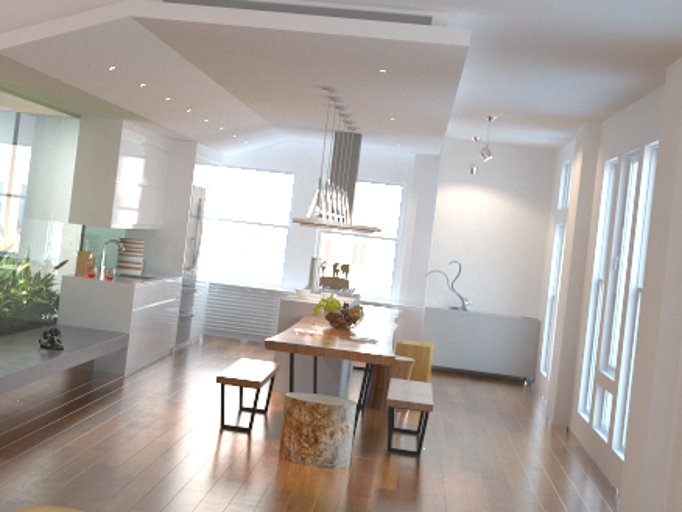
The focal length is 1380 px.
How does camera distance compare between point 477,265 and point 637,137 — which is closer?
point 637,137

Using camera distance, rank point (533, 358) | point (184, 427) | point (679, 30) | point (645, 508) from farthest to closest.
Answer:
point (533, 358) > point (184, 427) > point (645, 508) > point (679, 30)

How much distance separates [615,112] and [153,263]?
5.42m

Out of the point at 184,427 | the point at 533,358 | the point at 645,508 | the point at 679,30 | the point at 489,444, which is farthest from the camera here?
the point at 533,358

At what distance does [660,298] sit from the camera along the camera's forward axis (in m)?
7.97

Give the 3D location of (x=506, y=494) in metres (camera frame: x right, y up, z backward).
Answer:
(1.01, -1.47, -8.80)

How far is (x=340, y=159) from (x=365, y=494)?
6821 mm

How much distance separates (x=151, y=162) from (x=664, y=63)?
6.53m

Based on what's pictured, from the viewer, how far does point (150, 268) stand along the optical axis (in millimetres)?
14725

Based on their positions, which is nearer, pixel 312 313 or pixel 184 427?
pixel 184 427

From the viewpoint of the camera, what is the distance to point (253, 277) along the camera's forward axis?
57.0 feet

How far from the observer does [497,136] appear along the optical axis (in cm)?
1528

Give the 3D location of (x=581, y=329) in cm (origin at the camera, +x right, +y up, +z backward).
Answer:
(207, -63, -1240)

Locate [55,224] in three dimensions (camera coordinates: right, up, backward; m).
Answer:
(-2.48, 0.27, -11.83)

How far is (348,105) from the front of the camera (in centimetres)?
1133

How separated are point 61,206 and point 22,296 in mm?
1191

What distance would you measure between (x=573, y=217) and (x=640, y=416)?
476 centimetres

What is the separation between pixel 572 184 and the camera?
13.2 meters

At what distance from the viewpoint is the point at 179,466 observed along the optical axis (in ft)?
27.0

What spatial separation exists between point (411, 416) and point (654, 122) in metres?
3.58

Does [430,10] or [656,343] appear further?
[656,343]

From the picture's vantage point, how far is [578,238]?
12.6 m

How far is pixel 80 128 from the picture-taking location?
12.2 meters
